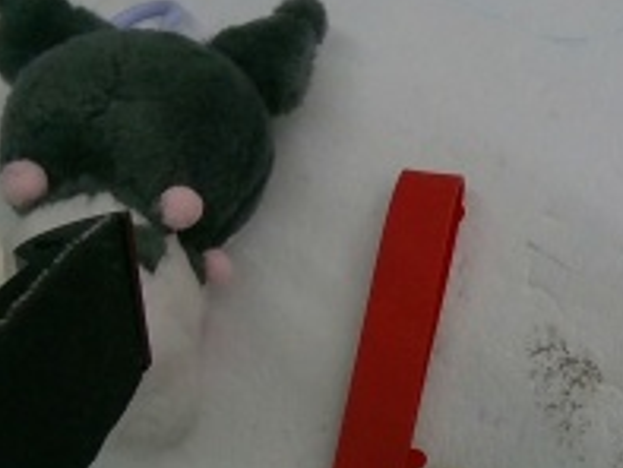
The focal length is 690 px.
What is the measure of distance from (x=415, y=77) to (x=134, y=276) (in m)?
0.141

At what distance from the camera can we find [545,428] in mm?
160

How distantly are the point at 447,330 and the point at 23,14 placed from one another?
0.139 m

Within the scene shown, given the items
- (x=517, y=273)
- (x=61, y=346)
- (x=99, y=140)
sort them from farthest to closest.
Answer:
1. (x=517, y=273)
2. (x=99, y=140)
3. (x=61, y=346)

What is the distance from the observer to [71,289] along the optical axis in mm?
80

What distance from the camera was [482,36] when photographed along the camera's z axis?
0.213 meters

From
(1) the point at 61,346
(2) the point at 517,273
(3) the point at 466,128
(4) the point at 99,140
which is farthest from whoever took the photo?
(3) the point at 466,128

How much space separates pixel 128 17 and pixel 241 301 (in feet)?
0.365

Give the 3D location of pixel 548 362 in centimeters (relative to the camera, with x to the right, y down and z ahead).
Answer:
(5.9, 3.2, 16.6)

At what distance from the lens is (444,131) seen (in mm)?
200

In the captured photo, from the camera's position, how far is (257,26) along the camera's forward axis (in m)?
0.192

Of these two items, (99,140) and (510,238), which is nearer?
(99,140)

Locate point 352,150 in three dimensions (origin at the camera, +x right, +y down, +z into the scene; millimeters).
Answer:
(13, -25, 203)

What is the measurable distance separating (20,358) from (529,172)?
151 millimetres

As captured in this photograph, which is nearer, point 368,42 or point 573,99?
point 573,99

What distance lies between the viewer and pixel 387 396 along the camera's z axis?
0.162 metres

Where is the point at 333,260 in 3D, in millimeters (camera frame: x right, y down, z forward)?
(7, 7, 188)

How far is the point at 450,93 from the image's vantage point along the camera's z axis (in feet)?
0.674

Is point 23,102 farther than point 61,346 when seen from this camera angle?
Yes

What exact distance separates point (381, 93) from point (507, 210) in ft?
0.180

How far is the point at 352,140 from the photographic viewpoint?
204 millimetres

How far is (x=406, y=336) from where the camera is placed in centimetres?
16.5

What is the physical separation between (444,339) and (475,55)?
9.3 cm
